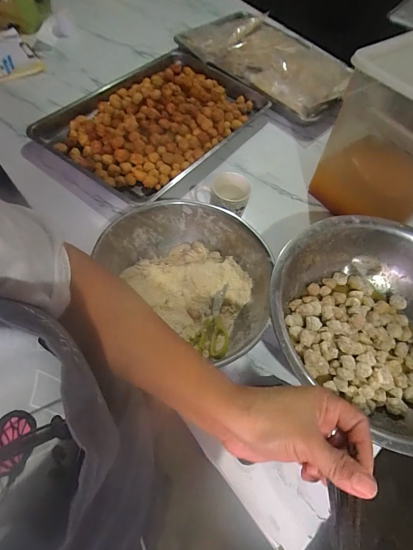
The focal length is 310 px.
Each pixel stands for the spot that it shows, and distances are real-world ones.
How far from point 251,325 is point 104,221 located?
1.386ft

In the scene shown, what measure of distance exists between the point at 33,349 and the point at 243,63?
4.026ft

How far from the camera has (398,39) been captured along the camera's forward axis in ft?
2.047

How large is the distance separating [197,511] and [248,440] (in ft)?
3.145

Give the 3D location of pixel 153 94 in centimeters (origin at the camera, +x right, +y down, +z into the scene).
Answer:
(-13.9, -47.5, 82.4)

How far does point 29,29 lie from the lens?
104.5 centimetres

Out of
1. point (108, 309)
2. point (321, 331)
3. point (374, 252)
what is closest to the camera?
point (108, 309)

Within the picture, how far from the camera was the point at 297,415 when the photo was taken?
24.0 cm

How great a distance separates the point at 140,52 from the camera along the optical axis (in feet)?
3.600

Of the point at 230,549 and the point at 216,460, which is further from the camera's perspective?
the point at 230,549

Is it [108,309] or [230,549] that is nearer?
[108,309]

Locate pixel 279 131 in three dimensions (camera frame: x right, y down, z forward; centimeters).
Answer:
(23.3, -46.1, 100.6)

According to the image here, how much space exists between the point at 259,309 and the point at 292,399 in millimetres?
307

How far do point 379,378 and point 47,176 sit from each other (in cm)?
85.7

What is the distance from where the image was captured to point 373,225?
2.077 feet

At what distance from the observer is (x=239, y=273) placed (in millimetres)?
617

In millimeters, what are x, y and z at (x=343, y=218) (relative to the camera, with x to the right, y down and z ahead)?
(279, -115, 640)

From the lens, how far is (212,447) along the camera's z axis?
0.504m

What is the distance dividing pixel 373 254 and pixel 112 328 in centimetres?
60.8

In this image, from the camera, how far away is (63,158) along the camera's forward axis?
29.91 inches

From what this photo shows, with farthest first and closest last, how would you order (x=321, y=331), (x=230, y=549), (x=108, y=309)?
(x=230, y=549) → (x=321, y=331) → (x=108, y=309)

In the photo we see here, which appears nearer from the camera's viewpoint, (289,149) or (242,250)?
(242,250)

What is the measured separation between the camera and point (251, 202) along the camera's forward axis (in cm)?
78.7
